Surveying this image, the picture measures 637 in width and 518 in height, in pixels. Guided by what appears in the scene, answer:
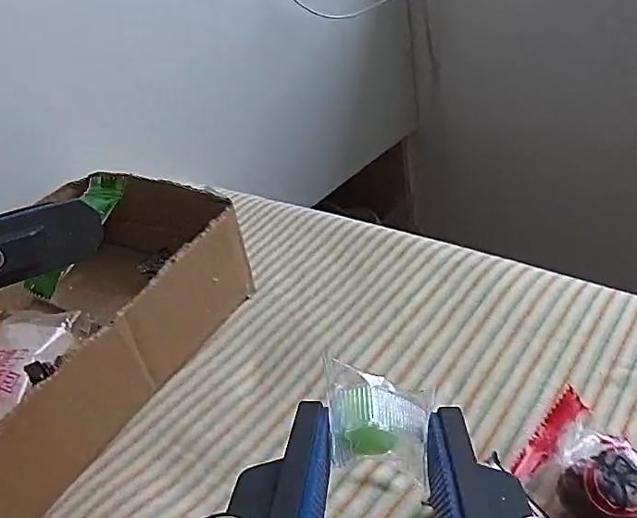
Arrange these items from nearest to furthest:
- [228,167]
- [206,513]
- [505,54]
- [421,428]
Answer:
[421,428] → [206,513] → [228,167] → [505,54]

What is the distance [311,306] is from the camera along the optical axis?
0.34m

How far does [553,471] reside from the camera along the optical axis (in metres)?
0.20

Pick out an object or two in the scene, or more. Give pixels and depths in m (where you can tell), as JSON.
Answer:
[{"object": "box", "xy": [147, 360], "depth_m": 0.288}, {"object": "dark snack", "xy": [615, 494], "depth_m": 0.179}, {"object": "green sweet", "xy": [370, 435], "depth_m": 0.117}, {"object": "green packet", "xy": [106, 195]}]

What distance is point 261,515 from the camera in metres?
0.08

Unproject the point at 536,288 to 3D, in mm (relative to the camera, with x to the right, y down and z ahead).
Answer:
(127, 17, 317)

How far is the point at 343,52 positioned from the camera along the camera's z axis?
2.199 ft

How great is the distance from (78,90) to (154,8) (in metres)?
0.10

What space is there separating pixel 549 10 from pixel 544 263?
376 mm

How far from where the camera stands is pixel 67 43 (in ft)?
1.32

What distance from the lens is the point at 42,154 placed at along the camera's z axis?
1.359ft

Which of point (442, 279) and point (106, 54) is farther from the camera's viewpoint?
point (106, 54)

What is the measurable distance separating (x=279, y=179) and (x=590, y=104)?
15.58 inches

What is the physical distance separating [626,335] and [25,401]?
0.30m

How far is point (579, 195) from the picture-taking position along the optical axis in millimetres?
713

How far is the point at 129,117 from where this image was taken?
18.55 inches

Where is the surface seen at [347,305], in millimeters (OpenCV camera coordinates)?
(17, 27, 337)

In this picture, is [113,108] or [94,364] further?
[113,108]
